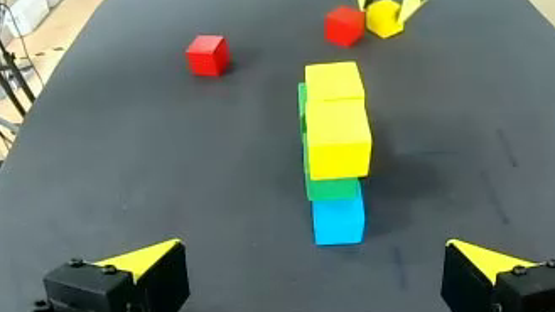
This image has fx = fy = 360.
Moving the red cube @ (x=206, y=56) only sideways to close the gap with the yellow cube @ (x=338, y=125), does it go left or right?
right
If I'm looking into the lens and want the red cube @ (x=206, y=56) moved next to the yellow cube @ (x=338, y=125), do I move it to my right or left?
left
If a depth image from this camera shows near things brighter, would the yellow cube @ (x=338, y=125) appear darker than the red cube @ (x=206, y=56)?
no
